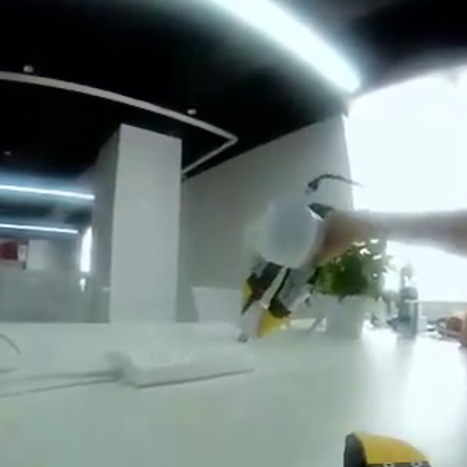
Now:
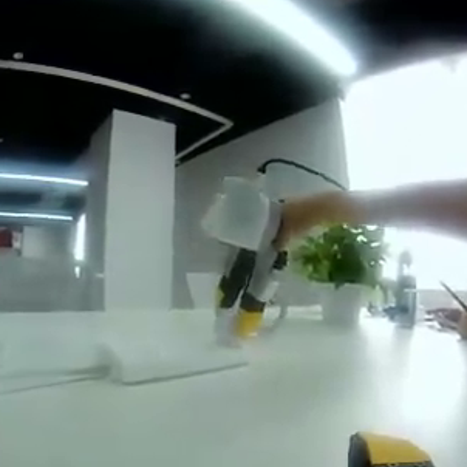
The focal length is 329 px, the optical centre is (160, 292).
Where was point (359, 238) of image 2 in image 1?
[362, 251]
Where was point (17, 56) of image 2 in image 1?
[27, 69]
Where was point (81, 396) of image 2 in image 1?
[96, 397]
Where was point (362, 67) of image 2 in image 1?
[365, 82]
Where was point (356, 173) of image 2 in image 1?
[360, 189]
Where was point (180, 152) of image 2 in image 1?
[185, 167]
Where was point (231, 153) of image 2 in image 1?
[235, 169]
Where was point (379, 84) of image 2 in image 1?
[382, 99]
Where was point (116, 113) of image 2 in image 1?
[124, 128]
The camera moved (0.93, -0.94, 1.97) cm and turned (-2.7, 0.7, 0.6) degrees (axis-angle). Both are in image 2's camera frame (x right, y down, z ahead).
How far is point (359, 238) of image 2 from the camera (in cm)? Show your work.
Match in image 1: (362, 251)
Lens distortion: too large to triangulate
Depth ≈ 89.9 cm
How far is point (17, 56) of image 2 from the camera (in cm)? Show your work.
Match in image 1: (27, 69)
Lens distortion: too large to triangulate
Depth ≈ 192.9 cm
